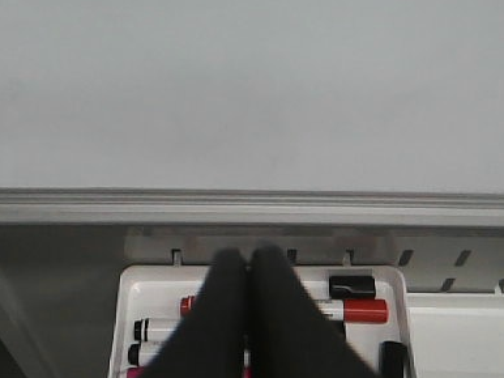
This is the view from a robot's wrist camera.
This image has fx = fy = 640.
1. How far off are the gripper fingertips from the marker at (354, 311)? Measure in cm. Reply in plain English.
Measured at the fingertips, my distance to the marker at (354, 311) is 34.6 centimetres.
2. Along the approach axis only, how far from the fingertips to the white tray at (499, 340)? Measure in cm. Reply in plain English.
Along the tool axis, the white tray at (499, 340) sits beyond the tool tip by 29.0 centimetres.
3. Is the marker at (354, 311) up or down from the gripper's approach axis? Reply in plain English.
For pointing at the marker at (354, 311), the required vertical shift in the tool frame is down.
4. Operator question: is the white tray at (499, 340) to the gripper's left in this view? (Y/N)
N
